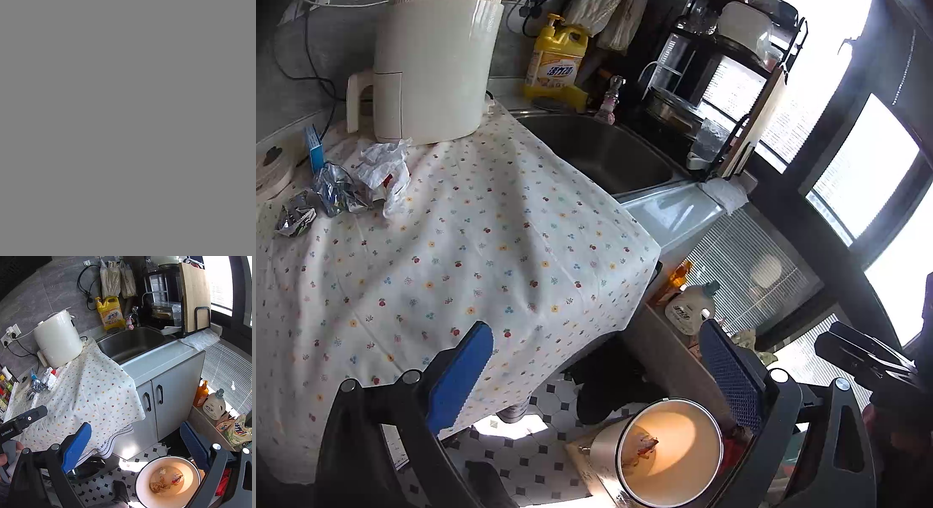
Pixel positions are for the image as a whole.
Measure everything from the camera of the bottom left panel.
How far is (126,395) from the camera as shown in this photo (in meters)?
0.361

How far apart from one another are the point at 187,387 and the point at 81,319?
0.758 meters

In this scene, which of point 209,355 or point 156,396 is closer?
point 156,396

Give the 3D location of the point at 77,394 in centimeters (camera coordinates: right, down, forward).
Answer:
(-15.7, 3.7, 35.8)

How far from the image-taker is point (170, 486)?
399mm

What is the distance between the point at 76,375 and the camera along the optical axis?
0.449 m

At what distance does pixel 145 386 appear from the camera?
1.360 ft

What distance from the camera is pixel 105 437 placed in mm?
408

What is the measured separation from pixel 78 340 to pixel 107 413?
0.416 metres

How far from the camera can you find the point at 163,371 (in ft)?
1.277

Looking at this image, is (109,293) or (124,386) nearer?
(124,386)

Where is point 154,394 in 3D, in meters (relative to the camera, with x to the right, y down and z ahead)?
(0.114, 0.051, 0.467)

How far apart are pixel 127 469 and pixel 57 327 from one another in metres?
1.194

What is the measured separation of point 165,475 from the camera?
1.460ft

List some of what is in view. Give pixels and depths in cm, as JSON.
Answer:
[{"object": "bottle-lined ledge", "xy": [203, 416], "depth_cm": 70.9}, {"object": "yellow detergent jug", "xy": [110, 314], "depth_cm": 66.2}, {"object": "rack", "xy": [196, 317], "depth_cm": 36.7}, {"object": "steel sink", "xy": [131, 345], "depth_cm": 73.7}]

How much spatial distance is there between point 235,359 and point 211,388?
1.021ft

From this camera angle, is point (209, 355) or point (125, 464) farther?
point (125, 464)

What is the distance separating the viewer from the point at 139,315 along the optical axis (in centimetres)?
62.2
